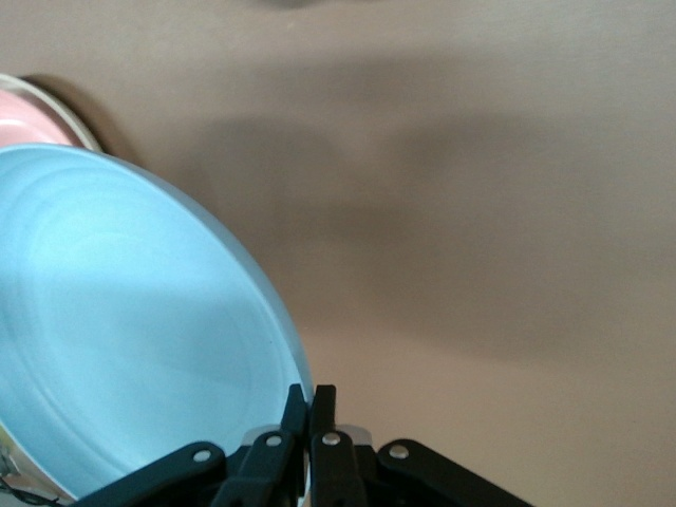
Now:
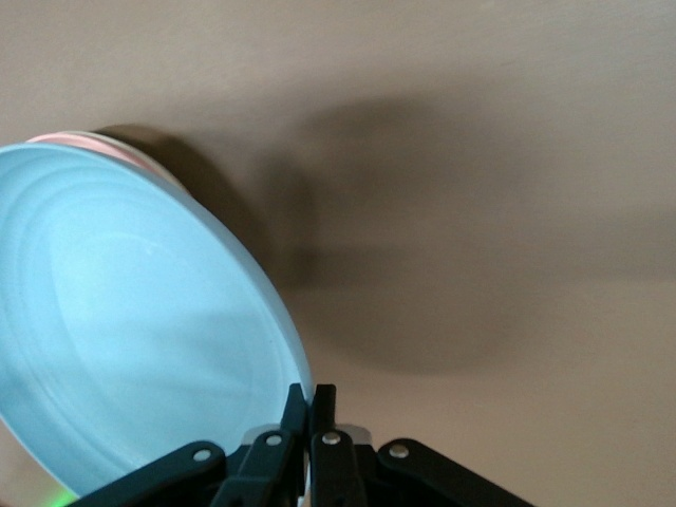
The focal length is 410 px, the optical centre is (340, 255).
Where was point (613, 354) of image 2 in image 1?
[389, 294]
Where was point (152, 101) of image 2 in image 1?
[66, 58]
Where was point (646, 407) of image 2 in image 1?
[413, 337]
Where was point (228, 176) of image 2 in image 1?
[123, 126]
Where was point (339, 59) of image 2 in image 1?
[198, 47]
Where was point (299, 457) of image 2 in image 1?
on the gripper
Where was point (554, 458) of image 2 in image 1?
[358, 375]
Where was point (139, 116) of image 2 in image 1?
[56, 68]
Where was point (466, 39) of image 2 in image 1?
[280, 46]
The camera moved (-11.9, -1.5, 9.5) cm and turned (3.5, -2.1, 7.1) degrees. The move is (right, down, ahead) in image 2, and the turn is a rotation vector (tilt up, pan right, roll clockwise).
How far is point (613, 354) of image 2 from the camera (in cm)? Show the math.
In image 1: (389, 294)
Lens distortion: small
Without the rotation = (389, 294) rotated by (-3.5, 2.1, -7.1) degrees = (411, 312)
Disparity in x = 411 - 613 = -202 px
Pixels from centre = 411 - 340 = 71 px
Depth = (focal length * move right - pixels from centre * move ahead) / disparity = (410 * (-11.9) - 71 * 9.5) / (-202) = (-4879 - 674.5) / (-202) = -5553.5 / (-202) = 27.5 cm
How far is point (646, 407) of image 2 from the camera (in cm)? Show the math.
In image 1: (413, 337)
Lens distortion: small
Without the rotation = (413, 337) rotated by (-3.5, 2.1, -7.1) degrees = (441, 353)
Disparity in x = 441 - 646 = -205 px
Pixels from centre = 441 - 340 = 101 px
Depth = (focal length * move right - pixels from centre * move ahead) / disparity = (410 * (-11.9) - 101 * 9.5) / (-205) = (-4879 - 959.5) / (-205) = -5838.5 / (-205) = 28.5 cm
